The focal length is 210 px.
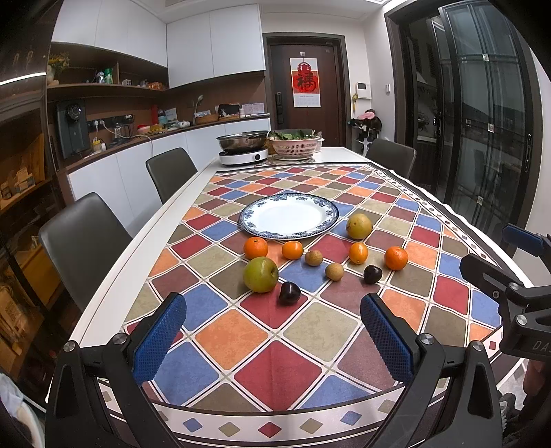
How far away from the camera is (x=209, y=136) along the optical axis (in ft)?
6.34

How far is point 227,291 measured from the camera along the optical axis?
29.5 cm

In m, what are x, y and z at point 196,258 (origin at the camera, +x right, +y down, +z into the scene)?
(-0.141, 0.045, 0.368)

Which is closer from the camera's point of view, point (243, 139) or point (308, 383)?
point (308, 383)

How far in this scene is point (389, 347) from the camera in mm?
70

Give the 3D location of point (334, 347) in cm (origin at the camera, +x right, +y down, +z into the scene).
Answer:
(6.8, 12.5, 20.3)

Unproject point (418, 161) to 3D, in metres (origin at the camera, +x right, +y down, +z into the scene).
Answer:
(1.508, -0.756, 1.729)

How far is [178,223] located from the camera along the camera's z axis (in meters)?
0.49

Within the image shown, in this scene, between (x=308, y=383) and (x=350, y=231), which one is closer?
(x=308, y=383)

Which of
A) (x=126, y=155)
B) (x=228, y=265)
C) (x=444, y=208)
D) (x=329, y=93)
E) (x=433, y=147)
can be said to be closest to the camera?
(x=228, y=265)

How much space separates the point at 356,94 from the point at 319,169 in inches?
77.56

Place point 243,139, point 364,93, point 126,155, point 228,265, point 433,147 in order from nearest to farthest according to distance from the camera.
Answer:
point 228,265 → point 243,139 → point 126,155 → point 433,147 → point 364,93

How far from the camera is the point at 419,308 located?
223mm

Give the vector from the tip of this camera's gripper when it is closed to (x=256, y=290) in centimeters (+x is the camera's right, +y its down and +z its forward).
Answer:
(-2.2, 3.9, 14.0)

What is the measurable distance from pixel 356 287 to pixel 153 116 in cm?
256.3

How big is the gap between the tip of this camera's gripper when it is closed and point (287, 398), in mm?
127

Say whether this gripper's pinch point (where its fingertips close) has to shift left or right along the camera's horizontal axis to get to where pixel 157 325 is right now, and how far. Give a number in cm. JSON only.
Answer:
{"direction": "left", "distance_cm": 4.9}

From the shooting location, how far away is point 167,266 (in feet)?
1.16

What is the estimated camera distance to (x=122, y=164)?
3.157 ft

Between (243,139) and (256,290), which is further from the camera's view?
(243,139)

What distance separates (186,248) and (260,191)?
0.32 m

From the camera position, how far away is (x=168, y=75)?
153.5cm

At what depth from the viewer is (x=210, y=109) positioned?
2008mm

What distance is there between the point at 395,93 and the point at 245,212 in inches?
81.39

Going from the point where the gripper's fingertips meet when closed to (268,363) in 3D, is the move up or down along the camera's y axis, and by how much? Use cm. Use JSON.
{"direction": "down", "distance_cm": 10.3}

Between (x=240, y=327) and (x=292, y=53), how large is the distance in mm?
2806

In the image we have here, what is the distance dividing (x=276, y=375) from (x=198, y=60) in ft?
7.86
